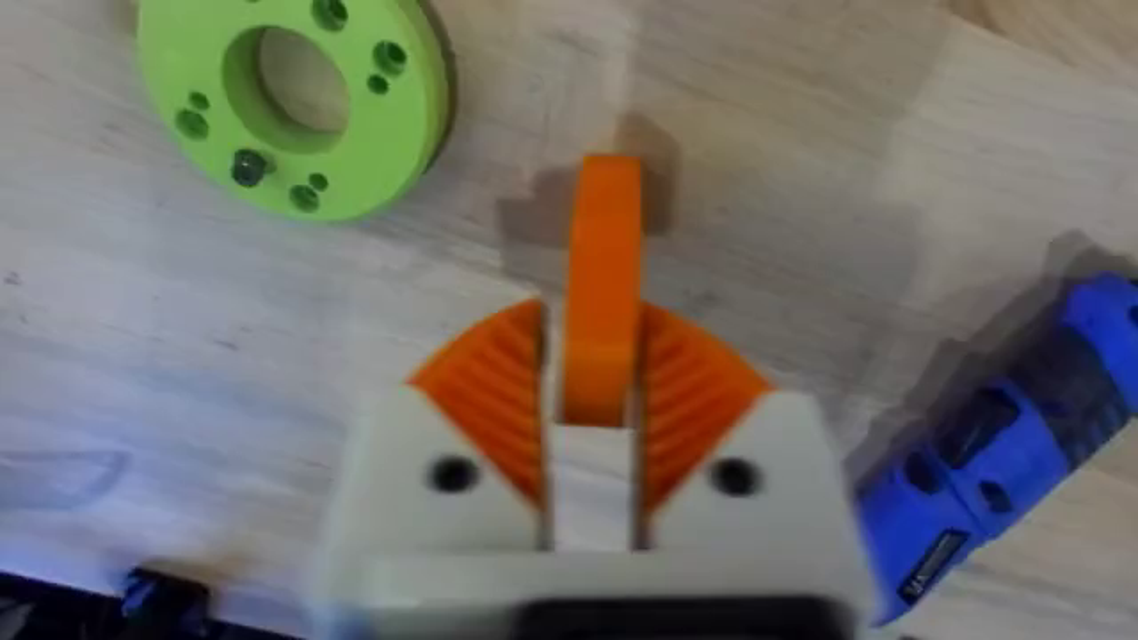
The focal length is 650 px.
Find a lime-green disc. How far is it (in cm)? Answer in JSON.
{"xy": [313, 175], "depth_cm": 21.7}
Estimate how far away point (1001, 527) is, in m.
0.259
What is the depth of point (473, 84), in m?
0.214
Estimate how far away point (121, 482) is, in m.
0.340
